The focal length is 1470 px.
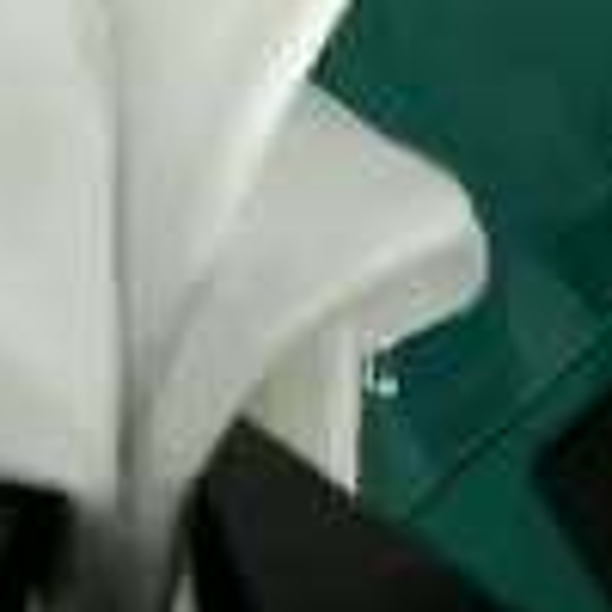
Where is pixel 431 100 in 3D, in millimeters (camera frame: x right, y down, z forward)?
(41, -68, 494)

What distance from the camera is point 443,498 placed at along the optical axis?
53.0cm

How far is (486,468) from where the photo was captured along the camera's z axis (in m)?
0.537

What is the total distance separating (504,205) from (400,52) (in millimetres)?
70

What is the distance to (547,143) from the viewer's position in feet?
1.716

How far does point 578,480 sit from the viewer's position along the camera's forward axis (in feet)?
1.836

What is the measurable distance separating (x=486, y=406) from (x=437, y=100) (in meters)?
0.111

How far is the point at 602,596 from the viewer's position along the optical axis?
57.7cm

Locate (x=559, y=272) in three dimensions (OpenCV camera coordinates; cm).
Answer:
(8.9, -1.2, 53.7)

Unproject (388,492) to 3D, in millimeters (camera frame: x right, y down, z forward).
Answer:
(28, 63, 514)

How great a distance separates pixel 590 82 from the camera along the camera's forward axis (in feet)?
1.732

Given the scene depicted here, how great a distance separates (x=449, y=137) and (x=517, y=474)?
127mm

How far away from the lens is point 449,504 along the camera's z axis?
0.532 meters

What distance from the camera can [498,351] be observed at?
1.738 ft

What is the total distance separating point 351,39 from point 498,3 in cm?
6.0

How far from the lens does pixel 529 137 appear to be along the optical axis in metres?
0.518

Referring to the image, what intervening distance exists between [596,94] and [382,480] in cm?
15.5
